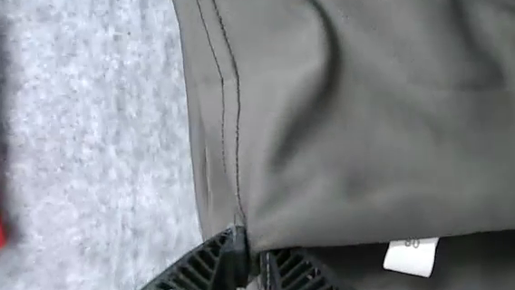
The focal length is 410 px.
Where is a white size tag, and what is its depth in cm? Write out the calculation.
Pixel: (411, 256)
Edges: (388, 249), (434, 258)
Size in the image = √((434 − 388)² + (258 − 249)²) = 47 px
Real size ≈ 1.5 cm
Distance from the camera = focal length × real size / size in the image = 410 × 1.5 / 47 = 13.1 cm
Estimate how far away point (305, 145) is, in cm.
13.3
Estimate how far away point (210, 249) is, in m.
0.118
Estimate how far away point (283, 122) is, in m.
0.132
